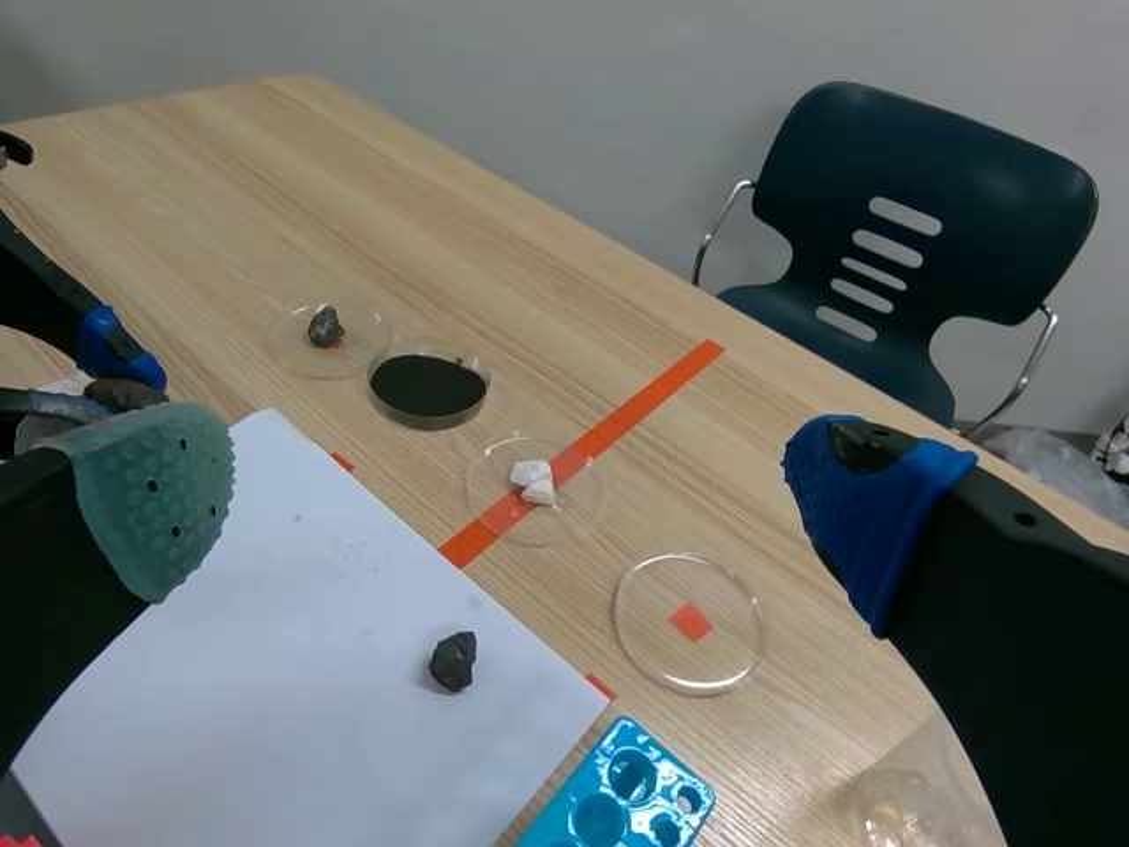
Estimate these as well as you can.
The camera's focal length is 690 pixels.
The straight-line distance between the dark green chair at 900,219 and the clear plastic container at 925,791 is 939 mm.
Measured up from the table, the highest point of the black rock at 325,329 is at 24 mm.
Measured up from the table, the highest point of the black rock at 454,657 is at 22 mm.
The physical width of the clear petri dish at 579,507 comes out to 92 mm.
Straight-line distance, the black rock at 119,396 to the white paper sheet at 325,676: 198 mm.
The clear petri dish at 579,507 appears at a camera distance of 461 mm.
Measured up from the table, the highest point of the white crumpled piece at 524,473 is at 15 mm.
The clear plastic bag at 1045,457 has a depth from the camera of 1633 mm.
